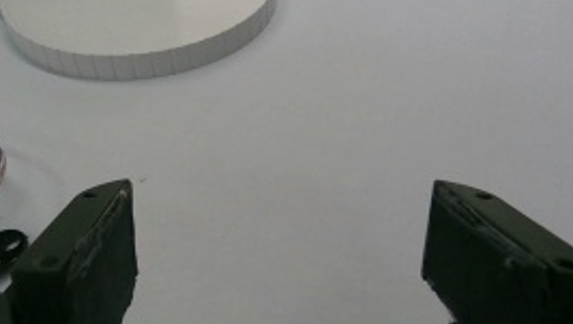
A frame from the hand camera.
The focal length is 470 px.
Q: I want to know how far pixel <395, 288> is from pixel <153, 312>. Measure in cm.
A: 8.6 centimeters
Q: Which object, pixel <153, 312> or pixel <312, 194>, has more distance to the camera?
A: pixel <312, 194>
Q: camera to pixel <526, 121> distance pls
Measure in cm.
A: 23.4 centimeters
